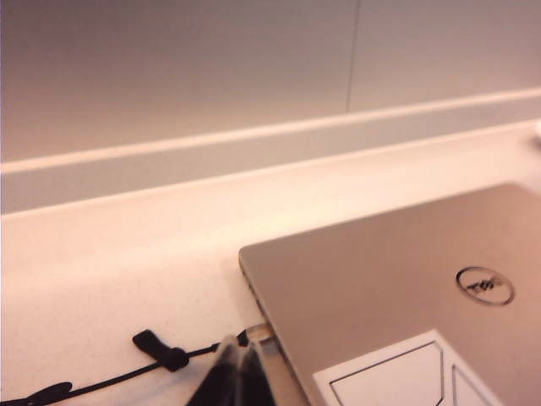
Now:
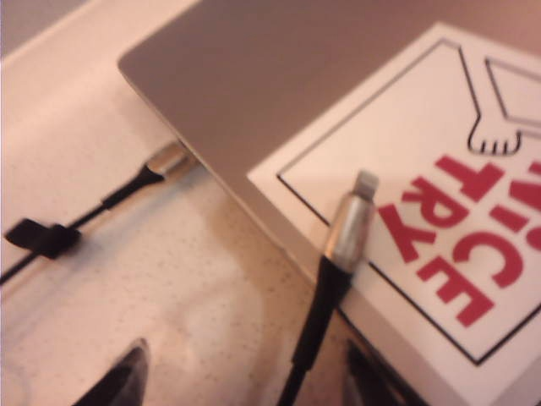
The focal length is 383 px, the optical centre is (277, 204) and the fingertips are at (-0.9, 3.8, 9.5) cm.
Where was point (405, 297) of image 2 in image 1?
out of view
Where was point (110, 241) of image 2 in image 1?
[202, 371]
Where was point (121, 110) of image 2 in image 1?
[224, 276]
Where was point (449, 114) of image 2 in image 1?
[427, 389]
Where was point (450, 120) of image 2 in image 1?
[427, 393]
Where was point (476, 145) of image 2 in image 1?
out of view
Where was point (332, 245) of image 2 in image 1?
out of view
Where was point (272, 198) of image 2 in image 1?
[325, 397]
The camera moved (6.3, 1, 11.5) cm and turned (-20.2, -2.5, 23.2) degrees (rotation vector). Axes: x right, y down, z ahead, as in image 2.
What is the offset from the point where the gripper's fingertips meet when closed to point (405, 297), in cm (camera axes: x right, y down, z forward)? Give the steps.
Match in image 1: out of view, so can't triangulate
Estimated depth ≈ 9.1 cm
Right of the camera = (x - centre x) × depth / focal length = (405 - 277) × 9.1 / 383 = 3.0 cm
Down from the camera = (y - centre y) × depth / focal length = (297 - 204) × 9.1 / 383 = 2.2 cm
Offset = (right, down, depth) - fingertips = (3.0, 2.2, 9.1) - (-0.9, 3.8, 9.5) = (3.9, -1.6, -0.4) cm
Between the fingers? maybe
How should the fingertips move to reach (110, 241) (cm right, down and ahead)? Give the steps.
Match in image 1: (202, 371)
Lens distortion: small
Corrected for the turn = (202, 371) rotated by (20.2, 2.5, -23.2) degrees = (264, 240)
Shift in x = 264 - 110 = 154 px
Pixels from centre = 264 - 277 = -13 px
Depth = (focal length × move right - pixels from centre × move ahead) / shift = (383 × 6.3 - (-13) × 11.5) / 154 = (2412.9 - (-149.5)) / 154 = 2562.4 / 154 = 16.6 cm
Right of the camera = (x - centre x) × depth / focal length = (110 - 277) × 16.6 / 383 = -7.2 cm
Down from the camera = (y - centre y) × depth / focal length = (241 - 204) × 16.6 / 383 = 1.6 cm
Offset = (right, down, depth) - fingertips = (-7.2, 1.6, 16.6) - (-0.9, 3.8, 9.5) = (-6.3, -2.2, 7.1) cm
Between the fingers? no
